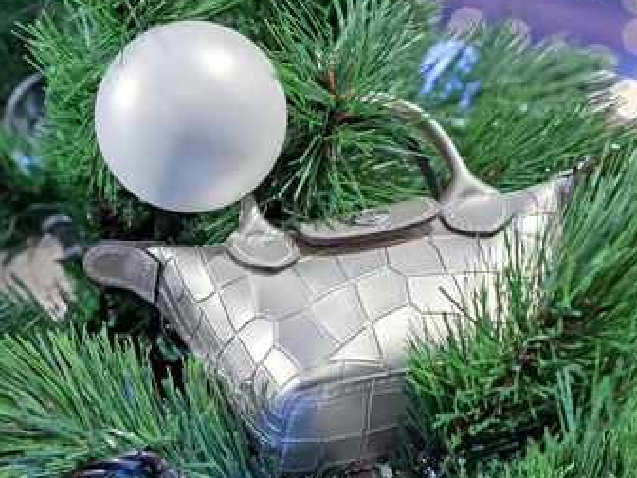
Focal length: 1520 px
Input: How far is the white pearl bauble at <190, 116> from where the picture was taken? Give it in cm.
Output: 44.1 cm
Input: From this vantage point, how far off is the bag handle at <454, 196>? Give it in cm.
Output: 46.5 cm
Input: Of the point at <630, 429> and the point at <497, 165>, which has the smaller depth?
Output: the point at <630, 429>
